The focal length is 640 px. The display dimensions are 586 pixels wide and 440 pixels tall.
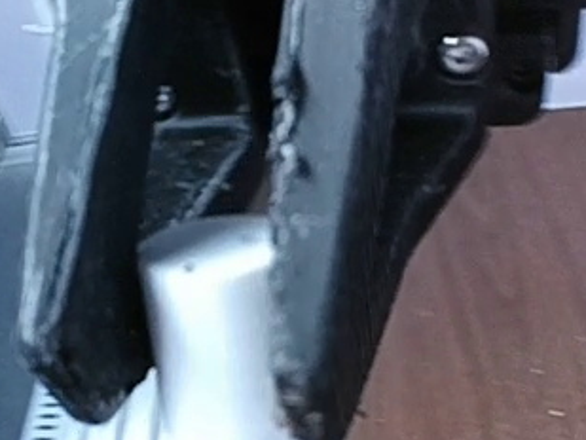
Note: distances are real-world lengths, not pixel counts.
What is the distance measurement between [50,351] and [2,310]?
596 millimetres

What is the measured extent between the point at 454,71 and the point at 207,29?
1.44 inches

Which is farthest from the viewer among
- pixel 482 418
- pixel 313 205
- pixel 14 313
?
pixel 14 313

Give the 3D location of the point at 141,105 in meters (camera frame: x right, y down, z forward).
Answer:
(-0.015, -0.011, 0.061)

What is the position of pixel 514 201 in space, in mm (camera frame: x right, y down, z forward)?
(215, -16, 599)

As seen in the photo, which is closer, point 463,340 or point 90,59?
point 90,59

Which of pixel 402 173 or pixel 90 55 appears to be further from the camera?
pixel 402 173

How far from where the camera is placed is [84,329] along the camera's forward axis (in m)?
0.05

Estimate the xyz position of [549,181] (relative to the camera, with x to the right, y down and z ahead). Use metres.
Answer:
(0.257, -0.037, 0.612)

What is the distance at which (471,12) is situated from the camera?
3.44 inches

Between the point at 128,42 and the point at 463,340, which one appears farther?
the point at 463,340

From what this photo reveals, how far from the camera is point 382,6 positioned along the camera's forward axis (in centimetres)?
5.3

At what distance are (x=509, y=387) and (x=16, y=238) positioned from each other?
0.51m

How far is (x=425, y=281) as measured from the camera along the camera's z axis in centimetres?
54.7

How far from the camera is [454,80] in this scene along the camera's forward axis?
9.3cm

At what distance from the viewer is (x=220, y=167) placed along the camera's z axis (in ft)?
0.28

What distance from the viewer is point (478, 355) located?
1.599 ft

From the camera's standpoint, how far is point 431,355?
0.49 meters

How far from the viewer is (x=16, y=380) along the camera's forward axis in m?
0.52

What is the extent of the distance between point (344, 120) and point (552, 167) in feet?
2.08

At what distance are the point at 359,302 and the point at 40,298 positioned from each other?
26mm

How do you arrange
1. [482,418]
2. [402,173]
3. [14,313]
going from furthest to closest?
[14,313]
[482,418]
[402,173]

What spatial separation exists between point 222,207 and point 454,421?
1.373 feet
